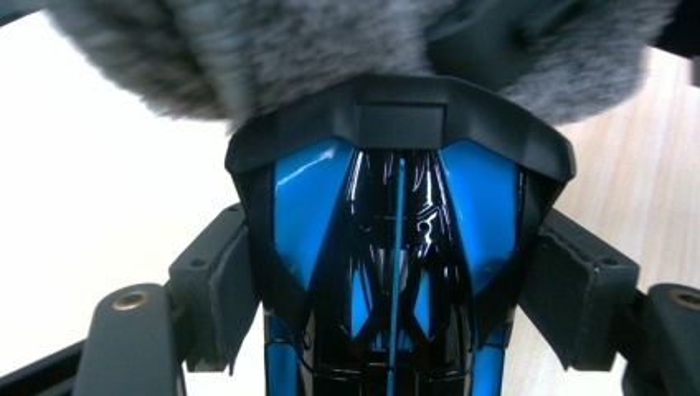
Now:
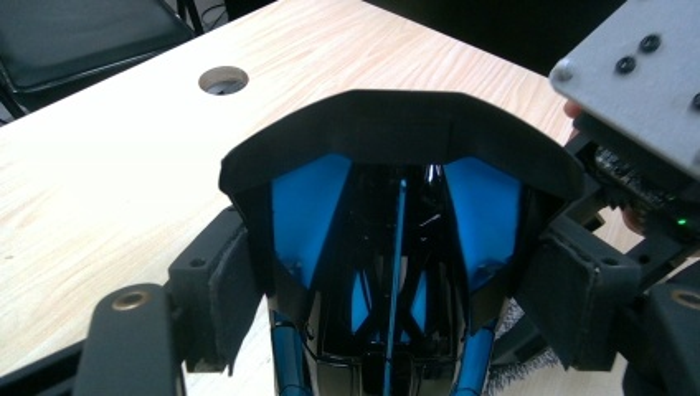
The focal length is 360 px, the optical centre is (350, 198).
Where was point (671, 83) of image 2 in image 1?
out of view
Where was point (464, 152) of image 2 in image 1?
on the gripper
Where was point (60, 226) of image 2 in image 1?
out of view
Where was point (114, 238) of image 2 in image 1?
[24, 211]
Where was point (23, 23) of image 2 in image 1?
out of view
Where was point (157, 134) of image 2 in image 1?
[77, 87]
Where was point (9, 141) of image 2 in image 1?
out of view
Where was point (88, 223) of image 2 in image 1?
out of view
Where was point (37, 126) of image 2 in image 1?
out of view
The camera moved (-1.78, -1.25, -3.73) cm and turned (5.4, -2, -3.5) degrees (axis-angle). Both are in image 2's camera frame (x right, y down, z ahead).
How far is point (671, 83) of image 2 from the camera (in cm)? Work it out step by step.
In image 1: out of view, so can't triangulate
Depth ~ 9.9 cm
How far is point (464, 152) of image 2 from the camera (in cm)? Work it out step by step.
In image 1: it moves with the camera, so can't triangulate
Depth ~ 6.8 cm
